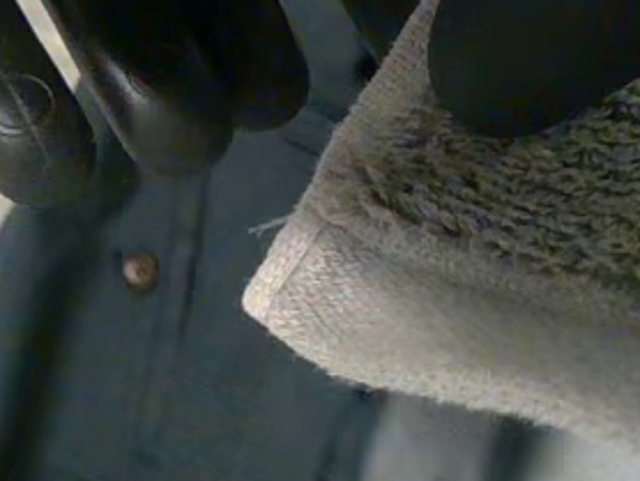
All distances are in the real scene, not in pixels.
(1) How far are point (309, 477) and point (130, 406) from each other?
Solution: Straight line: 4.1 in.
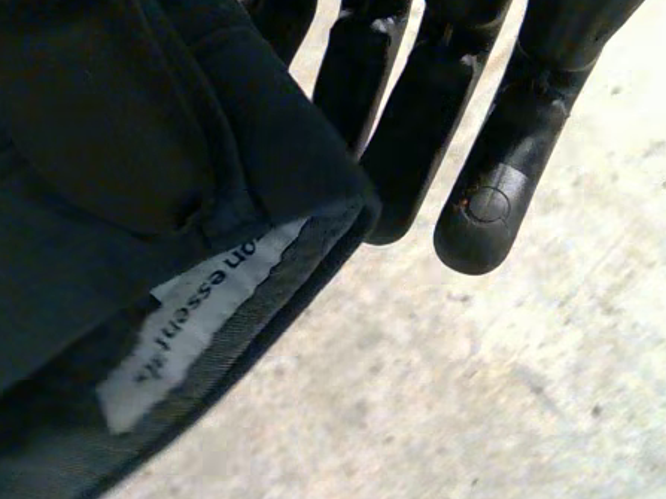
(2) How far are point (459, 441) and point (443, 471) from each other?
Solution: Straight line: 1.5 in.
